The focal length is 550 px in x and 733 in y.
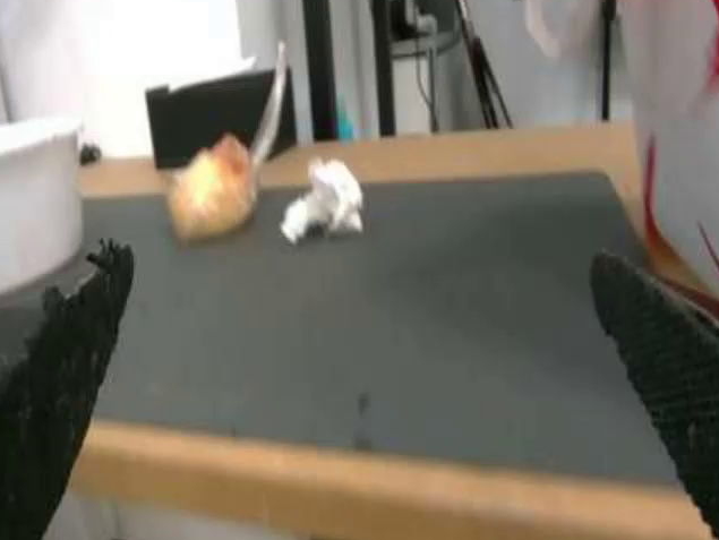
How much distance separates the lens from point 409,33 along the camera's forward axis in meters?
2.183

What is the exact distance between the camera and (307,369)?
323 millimetres

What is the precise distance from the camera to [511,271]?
40.4 centimetres

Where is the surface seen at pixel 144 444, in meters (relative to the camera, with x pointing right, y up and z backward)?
(-0.114, -0.069, -0.284)

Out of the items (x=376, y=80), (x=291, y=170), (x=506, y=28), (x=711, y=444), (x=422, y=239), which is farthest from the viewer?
(x=506, y=28)

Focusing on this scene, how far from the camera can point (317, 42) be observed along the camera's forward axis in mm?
1040

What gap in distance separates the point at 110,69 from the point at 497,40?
2517 mm

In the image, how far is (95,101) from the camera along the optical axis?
1031 mm

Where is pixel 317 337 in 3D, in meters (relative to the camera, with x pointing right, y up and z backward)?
(-0.028, -0.033, -0.357)

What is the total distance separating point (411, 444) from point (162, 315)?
23.3 cm

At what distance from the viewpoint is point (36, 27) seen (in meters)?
1.024

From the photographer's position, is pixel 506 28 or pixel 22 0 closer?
pixel 22 0

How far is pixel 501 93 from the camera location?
316.9 cm

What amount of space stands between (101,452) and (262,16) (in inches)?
33.55

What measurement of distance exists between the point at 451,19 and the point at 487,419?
2.692 metres

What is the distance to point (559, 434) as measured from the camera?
9.75 inches

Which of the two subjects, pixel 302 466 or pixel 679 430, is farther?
pixel 302 466

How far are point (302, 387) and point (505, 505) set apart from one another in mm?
128

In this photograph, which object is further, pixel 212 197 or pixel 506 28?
pixel 506 28

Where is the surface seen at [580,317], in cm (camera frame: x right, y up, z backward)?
(12.9, -2.1, -33.4)

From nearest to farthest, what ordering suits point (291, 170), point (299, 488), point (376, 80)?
point (299, 488)
point (291, 170)
point (376, 80)

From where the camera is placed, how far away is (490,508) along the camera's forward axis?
0.717 ft

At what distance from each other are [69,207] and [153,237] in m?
0.089
